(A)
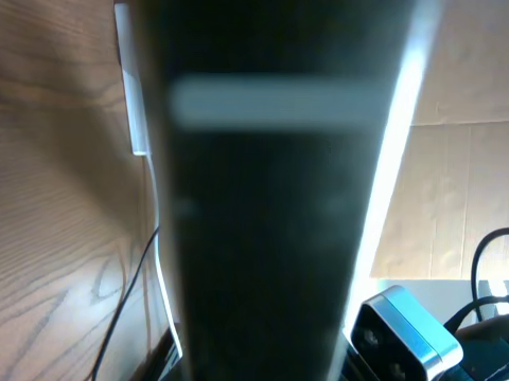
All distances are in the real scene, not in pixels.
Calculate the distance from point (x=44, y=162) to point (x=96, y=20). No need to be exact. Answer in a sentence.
The actual distance between point (x=44, y=162) and point (x=96, y=20) is close to 206 millimeters.
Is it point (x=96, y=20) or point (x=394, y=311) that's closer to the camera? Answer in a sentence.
The nearer to the camera, of point (x=96, y=20) and point (x=394, y=311), is point (x=394, y=311).
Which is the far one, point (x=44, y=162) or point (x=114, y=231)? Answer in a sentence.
Given point (x=44, y=162) and point (x=114, y=231), the farther one from the lens is point (x=114, y=231).
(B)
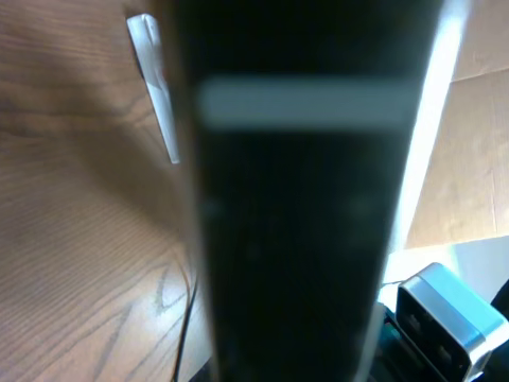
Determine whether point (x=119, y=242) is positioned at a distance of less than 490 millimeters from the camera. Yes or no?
yes
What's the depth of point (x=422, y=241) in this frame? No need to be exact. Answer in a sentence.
The camera is separated from point (x=422, y=241) by 896 millimeters.
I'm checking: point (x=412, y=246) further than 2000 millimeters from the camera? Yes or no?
no
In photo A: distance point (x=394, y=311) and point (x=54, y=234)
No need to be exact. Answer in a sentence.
The actual distance between point (x=394, y=311) and point (x=54, y=234) is close to 318 millimeters.
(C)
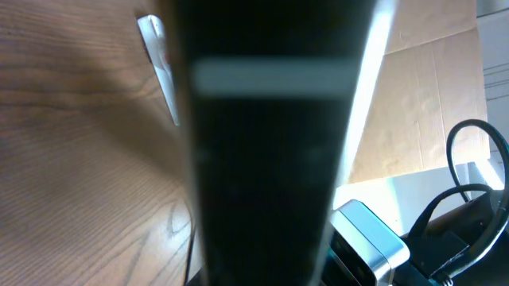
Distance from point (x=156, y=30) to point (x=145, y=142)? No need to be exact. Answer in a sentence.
The segment joining point (x=145, y=142) and point (x=156, y=30) has a length of 217 millimeters.
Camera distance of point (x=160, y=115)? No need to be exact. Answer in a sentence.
The camera sees point (x=160, y=115) at a depth of 472 millimeters.
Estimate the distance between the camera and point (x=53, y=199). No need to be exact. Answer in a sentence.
The z-distance from the camera to point (x=53, y=199) is 251 millimeters.
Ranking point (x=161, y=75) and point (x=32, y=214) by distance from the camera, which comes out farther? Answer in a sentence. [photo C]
Of point (x=161, y=75) and point (x=32, y=214), the more remote from the camera is point (x=161, y=75).
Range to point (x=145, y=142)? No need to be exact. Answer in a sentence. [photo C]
The z-distance from the camera to point (x=145, y=142) is 410 millimeters.
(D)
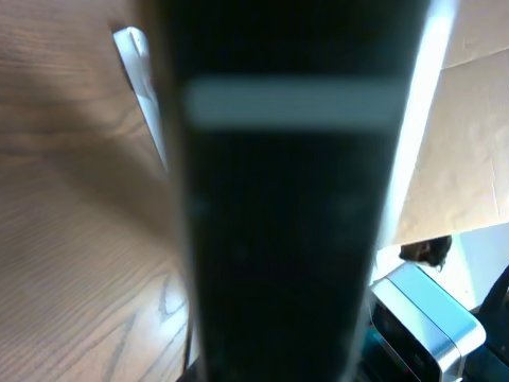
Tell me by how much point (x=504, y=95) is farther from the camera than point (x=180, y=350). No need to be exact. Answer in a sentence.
The extra depth of point (x=504, y=95) over point (x=180, y=350) is 318 millimeters.
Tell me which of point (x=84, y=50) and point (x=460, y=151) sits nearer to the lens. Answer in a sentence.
Of point (x=84, y=50) and point (x=460, y=151), the lower depth value goes to point (x=84, y=50).
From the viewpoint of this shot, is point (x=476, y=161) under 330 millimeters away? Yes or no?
no
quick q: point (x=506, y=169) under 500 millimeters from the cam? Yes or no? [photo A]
no
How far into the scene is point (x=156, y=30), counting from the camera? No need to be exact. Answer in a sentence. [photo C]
Looking through the camera, point (x=156, y=30) is about 473 millimeters away.
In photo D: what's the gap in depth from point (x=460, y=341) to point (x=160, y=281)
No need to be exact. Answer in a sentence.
Along the depth axis, point (x=160, y=281) lies beyond point (x=460, y=341) by 320 millimeters.
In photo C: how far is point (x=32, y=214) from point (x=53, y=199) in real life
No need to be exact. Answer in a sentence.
Point (x=53, y=199) and point (x=32, y=214) are 23 millimeters apart.
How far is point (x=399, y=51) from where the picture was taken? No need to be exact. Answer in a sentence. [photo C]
Point (x=399, y=51) lies at roughly 793 millimeters from the camera.
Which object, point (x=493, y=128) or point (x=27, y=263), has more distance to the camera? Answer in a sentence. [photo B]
In terms of distance to the camera, between point (x=493, y=128) and point (x=27, y=263) the larger belongs to point (x=493, y=128).
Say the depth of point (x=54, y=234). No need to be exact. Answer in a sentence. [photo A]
From the lens, point (x=54, y=234) is about 338 millimeters away.
